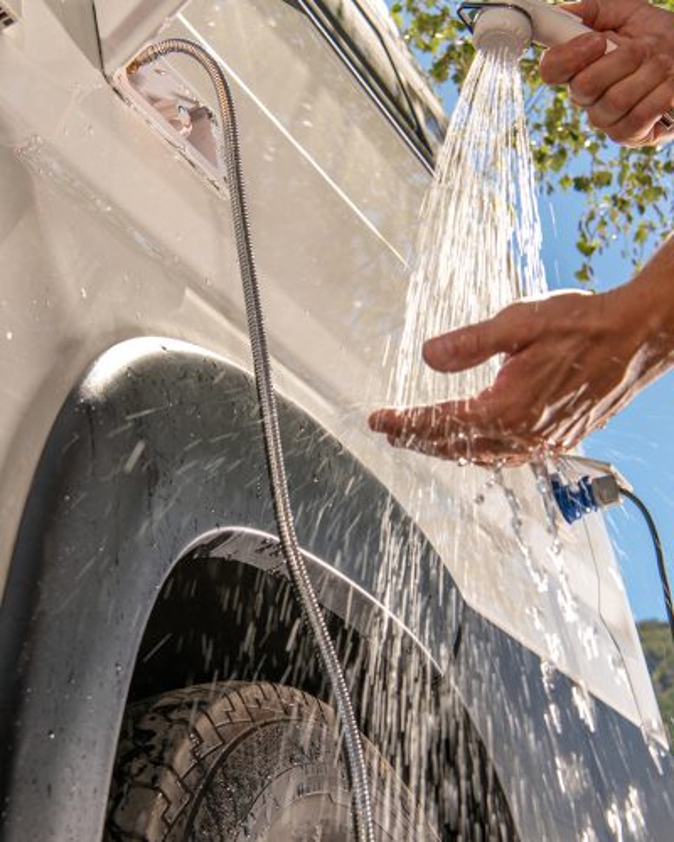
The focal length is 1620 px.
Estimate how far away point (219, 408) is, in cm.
153.8
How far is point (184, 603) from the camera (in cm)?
157.7
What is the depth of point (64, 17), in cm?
147.8
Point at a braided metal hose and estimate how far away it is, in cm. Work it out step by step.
Pixel: (270, 430)
Opposite edges: (182, 39), (364, 841)
Size in the image = √((364 - 182)² + (841 - 39)²) = 822 px
Real size ≈ 78.2 cm
Distance from the camera = focal length · real size / size in the image = 1620 · 78.2 / 822 = 154.1 cm
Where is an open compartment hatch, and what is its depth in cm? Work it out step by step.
Pixel: (176, 113)
Opposite edges: (125, 68), (223, 184)
Size in the image = √((223 - 125)² + (184 - 68)²) = 152 px
Real size ≈ 14.9 cm
Distance from the camera = focal length · real size / size in the image = 1620 · 14.9 / 152 = 158.8 cm
